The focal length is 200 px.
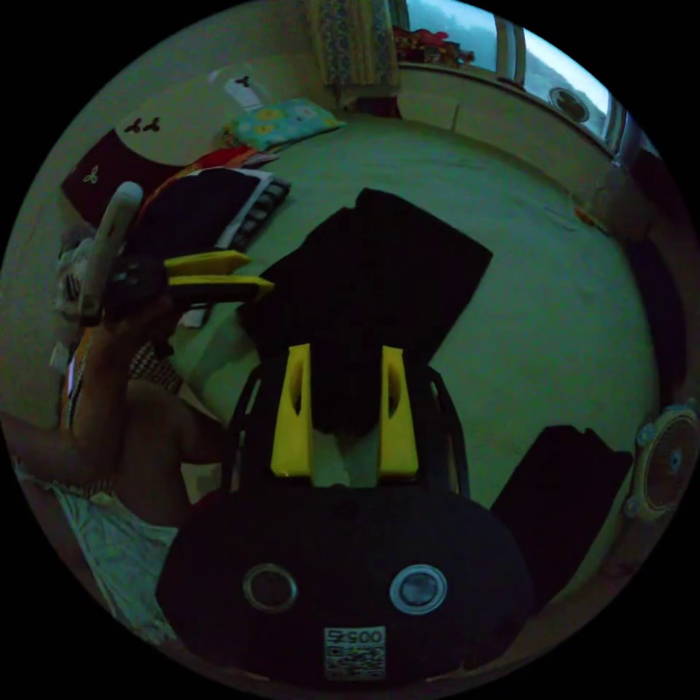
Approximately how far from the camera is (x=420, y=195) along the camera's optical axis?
18.24 inches

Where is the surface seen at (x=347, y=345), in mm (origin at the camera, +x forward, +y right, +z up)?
(332, -7, 17)

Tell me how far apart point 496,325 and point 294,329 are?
14.52 inches

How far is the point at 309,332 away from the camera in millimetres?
345

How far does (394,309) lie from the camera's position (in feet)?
1.131

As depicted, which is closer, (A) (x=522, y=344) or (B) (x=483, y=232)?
(A) (x=522, y=344)

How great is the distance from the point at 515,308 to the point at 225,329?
1.998 feet

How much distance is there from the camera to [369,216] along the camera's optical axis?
1.364 feet

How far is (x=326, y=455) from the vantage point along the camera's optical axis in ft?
0.960

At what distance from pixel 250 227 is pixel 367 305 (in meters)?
0.372

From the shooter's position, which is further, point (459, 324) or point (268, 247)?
point (268, 247)

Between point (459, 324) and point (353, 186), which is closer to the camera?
point (459, 324)

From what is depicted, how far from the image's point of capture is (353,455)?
28.8 cm

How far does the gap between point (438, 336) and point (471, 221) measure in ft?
1.233

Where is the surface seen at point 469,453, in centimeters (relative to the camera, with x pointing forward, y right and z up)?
(26.0, 17.9, -14.8)

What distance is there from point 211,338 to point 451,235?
1.955 ft

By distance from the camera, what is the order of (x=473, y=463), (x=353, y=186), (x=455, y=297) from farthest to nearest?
(x=353, y=186) → (x=455, y=297) → (x=473, y=463)

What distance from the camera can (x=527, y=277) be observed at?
0.347m

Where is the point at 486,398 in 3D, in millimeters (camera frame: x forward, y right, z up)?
(282, 216, -68)

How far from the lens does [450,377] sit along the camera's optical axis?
300mm

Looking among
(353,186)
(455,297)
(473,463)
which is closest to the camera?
(473,463)

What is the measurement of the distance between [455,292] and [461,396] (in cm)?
19.2

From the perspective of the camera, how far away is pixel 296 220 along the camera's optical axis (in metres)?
0.457
